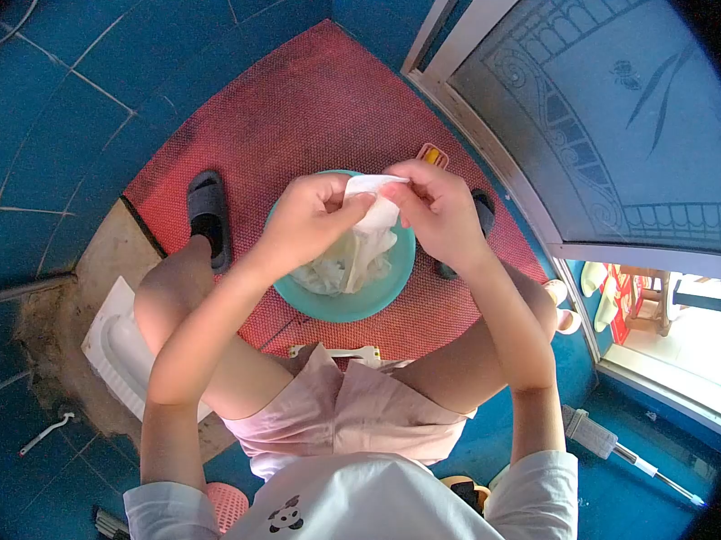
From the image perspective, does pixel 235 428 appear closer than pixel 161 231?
Yes

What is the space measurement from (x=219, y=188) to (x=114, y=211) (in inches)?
14.10

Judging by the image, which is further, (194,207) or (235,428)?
(194,207)

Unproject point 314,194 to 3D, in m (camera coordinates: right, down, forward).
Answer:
(-0.035, -0.059, 0.210)

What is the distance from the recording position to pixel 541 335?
0.253 m

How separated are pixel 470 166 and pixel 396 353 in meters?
0.592

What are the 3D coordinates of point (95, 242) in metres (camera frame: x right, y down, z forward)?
(-0.789, -0.089, 0.547)

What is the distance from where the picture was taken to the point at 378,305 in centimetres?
61.3

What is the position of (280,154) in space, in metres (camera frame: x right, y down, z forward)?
(-0.206, -0.308, 0.670)

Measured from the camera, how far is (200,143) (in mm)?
617

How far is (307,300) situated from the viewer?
24.69 inches

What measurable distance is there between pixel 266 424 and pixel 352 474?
8.87 inches

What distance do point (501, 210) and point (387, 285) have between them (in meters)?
0.441

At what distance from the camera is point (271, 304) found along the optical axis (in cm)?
70.5

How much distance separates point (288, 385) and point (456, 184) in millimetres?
390

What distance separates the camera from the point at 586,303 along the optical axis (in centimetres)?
81.3

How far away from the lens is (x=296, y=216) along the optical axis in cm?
20.9

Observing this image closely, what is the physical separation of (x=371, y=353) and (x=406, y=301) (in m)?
0.176

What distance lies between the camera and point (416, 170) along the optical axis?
215mm

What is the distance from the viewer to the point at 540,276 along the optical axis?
2.625 ft
